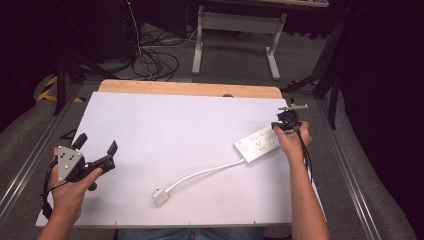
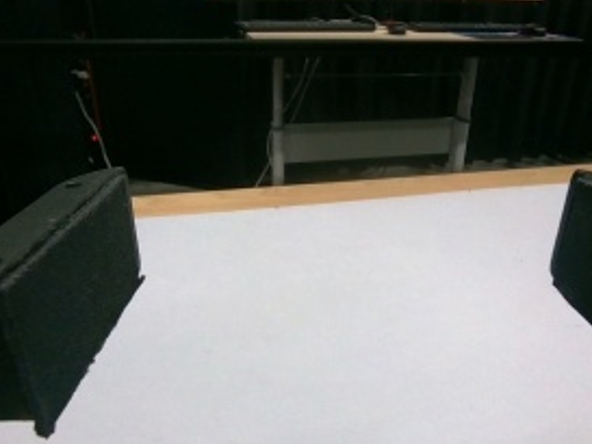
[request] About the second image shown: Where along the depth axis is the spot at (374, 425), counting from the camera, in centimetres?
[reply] 22.1
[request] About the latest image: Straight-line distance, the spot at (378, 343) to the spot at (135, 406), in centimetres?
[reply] 13.3
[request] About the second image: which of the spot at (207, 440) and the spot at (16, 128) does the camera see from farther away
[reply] spot at (16, 128)
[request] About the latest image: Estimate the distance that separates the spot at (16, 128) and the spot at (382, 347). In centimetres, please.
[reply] 141.3
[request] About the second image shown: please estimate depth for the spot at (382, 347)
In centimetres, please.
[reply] 26.9
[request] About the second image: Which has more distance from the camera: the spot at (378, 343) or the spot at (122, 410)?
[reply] spot at (378, 343)
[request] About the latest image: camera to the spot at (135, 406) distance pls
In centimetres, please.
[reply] 23.2
